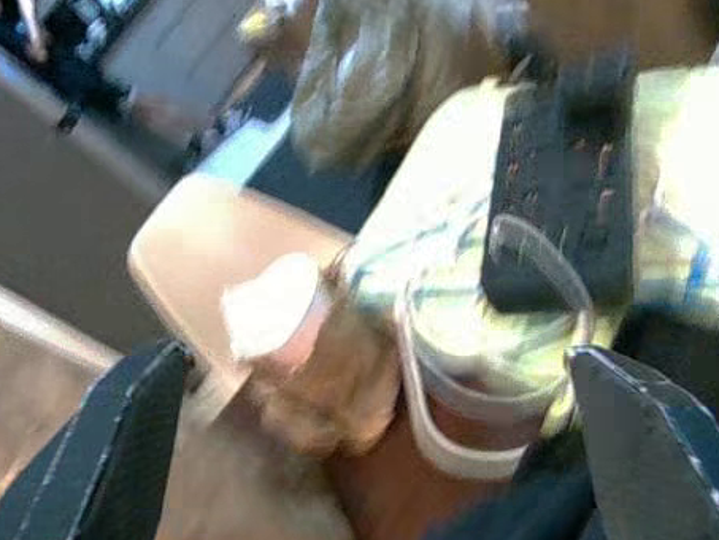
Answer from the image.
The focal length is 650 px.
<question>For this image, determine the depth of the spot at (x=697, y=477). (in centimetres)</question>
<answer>Roughly 7.7 centimetres.</answer>
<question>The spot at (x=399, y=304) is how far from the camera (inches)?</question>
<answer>Roughly 20.9 inches.</answer>
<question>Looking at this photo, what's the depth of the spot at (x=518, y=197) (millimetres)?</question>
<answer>Roughly 454 millimetres.</answer>
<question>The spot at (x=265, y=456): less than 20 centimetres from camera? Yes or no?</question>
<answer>No.</answer>
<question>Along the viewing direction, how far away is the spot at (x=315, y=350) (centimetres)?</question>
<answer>Roughly 47.6 centimetres.</answer>
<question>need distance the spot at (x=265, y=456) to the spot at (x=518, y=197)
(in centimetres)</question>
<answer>Roughly 25.6 centimetres.</answer>
